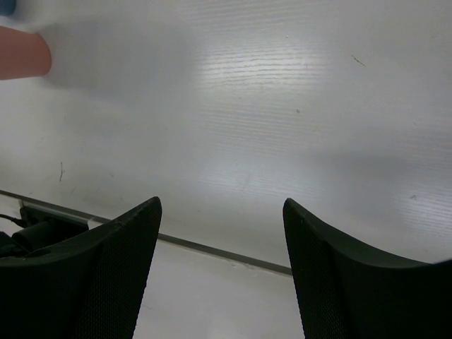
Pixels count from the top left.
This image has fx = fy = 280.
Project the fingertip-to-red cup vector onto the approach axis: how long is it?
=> 28.4 cm
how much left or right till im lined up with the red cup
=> left: 28.8 cm
